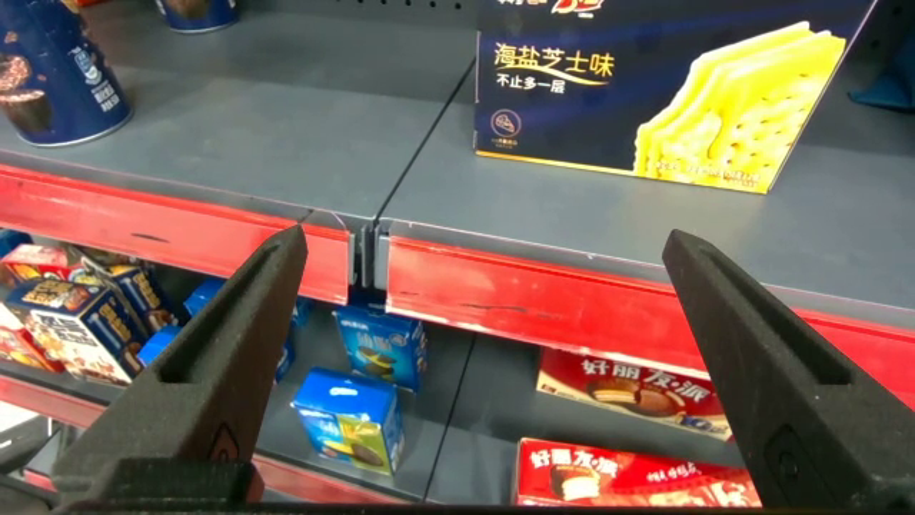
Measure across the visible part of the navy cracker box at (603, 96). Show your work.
Actual size ≈ 17.7 cm
Opposite edges: (476, 96), (819, 96)
Apparent size = 819 − 476 = 343 px
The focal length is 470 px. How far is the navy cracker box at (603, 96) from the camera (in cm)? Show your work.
Depth = focal length × actual size / apparent size = 470 × 17.7 / 343 = 24.3 cm
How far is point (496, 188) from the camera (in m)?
0.274
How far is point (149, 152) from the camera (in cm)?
30.0
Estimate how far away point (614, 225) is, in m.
0.250
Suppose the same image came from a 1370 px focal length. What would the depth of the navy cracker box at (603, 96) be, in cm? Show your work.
Depth = focal length × actual size / apparent size = 1370 × 17.7 / 343 = 70.7 cm
